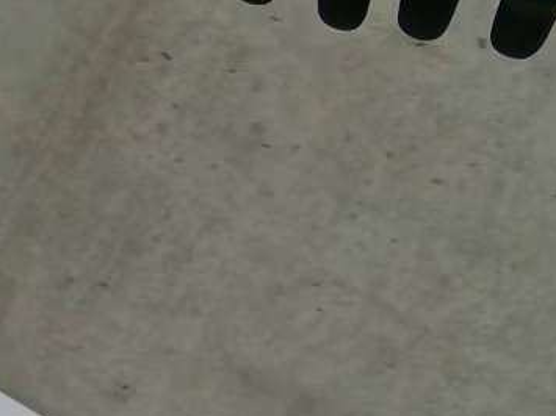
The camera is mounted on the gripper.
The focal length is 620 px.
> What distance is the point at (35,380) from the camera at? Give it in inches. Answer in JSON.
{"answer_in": 26.7}
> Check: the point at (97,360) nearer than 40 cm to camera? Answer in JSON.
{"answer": false}
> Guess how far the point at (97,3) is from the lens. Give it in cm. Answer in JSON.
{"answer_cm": 68.3}
